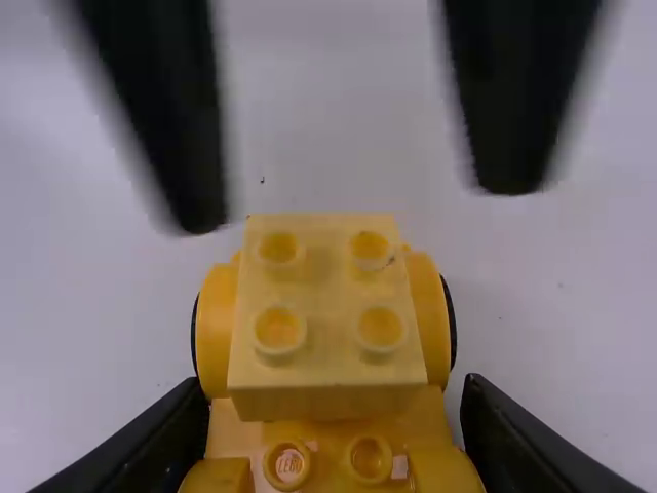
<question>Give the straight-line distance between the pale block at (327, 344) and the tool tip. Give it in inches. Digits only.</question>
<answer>1.2</answer>
